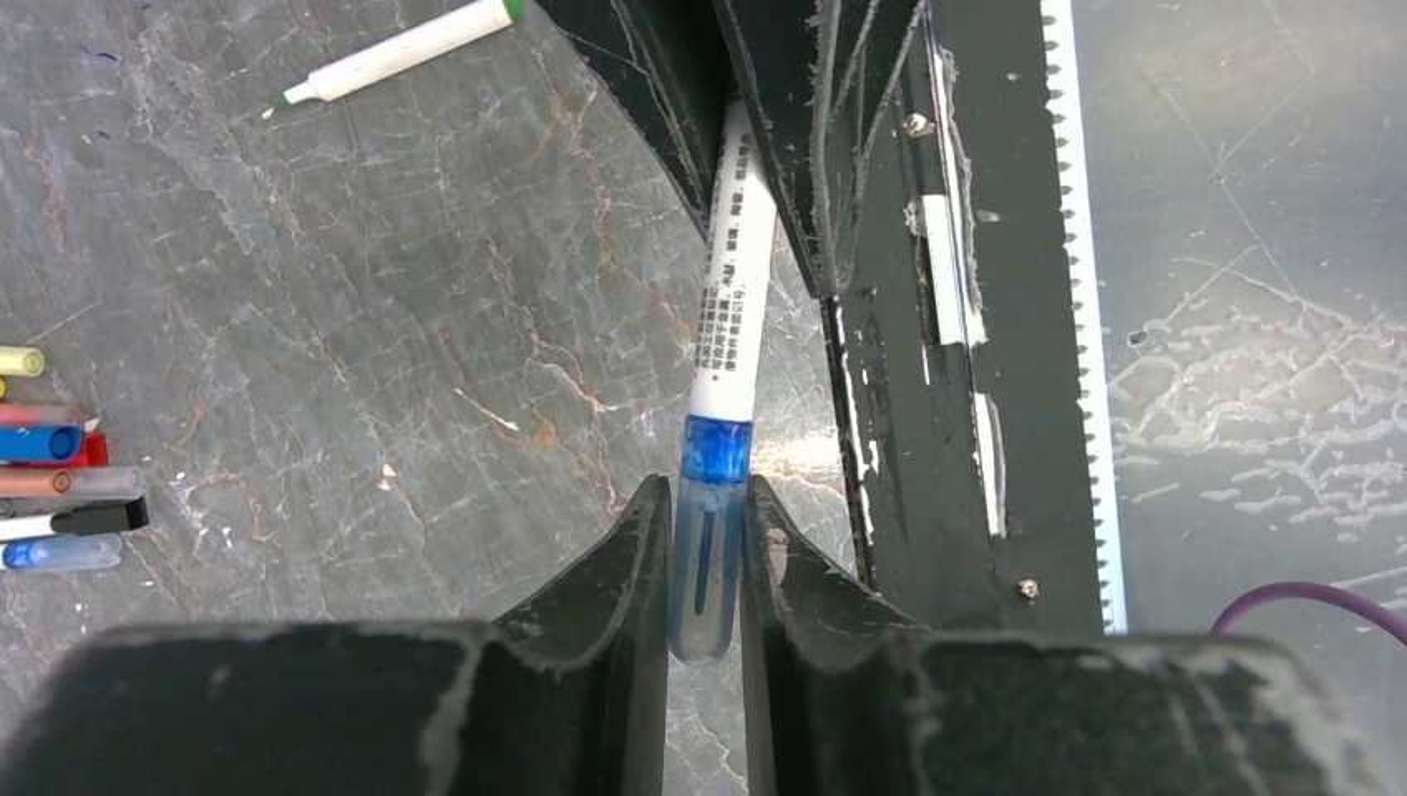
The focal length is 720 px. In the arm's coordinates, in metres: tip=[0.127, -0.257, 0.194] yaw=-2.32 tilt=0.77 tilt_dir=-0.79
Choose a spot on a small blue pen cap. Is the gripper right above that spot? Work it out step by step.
Small blue pen cap: pixel (715, 456)
Spot straight below the gripper: (692, 397)
Gap right in the picture ~ 0.001 m
Gap up in the picture ~ 0.013 m, after correcting for the viewing angle (in raw pixels, the point is below the landing spot)
Picture right, in the arm's axes = (cos(yaw), sin(yaw)) = (cos(-2.32), sin(-2.32)) = (-0.681, -0.732)
Picture up, in the arm's axes = (-sin(yaw), cos(yaw)) = (0.732, -0.681)
Move = gap right * picture right + gap up * picture up = 0.001 * (-0.681, -0.732) + 0.013 * (0.732, -0.681) = (0.009, -0.010) m
Goal = tip + move = (0.127, -0.257) + (0.009, -0.010) = (0.136, -0.267) m
Length of the move = sqrt(0.009**2 + (-0.010)**2) = 0.013 m
Lined up (within 0.02 m)? 0.013 < 0.02, so yes
